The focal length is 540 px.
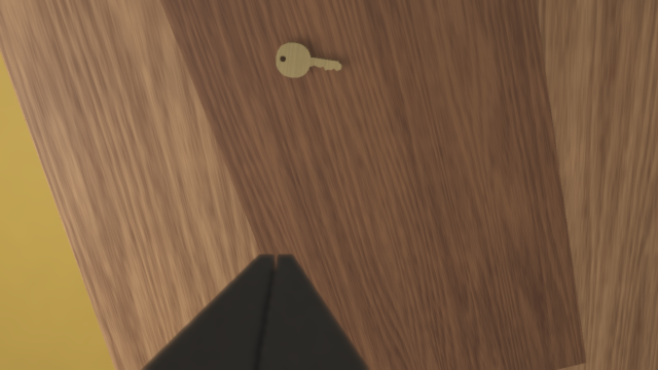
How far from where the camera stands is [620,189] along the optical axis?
0.40 meters

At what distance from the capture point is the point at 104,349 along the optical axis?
5.153 feet

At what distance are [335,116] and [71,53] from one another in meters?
0.18

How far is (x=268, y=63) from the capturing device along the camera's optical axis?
14.12 inches

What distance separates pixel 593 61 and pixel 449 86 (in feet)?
0.32

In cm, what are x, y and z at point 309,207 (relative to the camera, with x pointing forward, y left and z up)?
(40.0, 1.4, -1.6)

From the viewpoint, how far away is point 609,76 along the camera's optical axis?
1.201 feet

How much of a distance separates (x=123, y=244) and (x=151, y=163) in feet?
0.23

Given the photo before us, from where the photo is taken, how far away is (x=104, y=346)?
5.139 ft

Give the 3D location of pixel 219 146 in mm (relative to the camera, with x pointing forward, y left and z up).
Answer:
(380, 77, 27)

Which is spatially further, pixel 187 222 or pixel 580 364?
pixel 580 364

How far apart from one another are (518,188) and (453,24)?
0.13m

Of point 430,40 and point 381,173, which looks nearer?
point 430,40

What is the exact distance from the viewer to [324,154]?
384 millimetres

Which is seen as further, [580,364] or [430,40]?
[580,364]

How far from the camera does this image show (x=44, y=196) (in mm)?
1381

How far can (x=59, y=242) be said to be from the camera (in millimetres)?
1432
